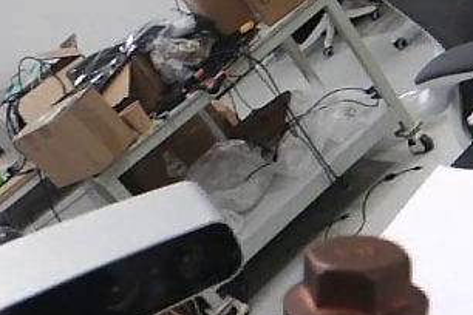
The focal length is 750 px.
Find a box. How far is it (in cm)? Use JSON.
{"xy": [73, 142], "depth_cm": 217.4}
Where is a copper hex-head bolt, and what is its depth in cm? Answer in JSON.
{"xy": [357, 300], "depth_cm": 9.7}
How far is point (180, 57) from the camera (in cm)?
233.8
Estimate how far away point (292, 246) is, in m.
2.726
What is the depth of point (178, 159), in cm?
282.1
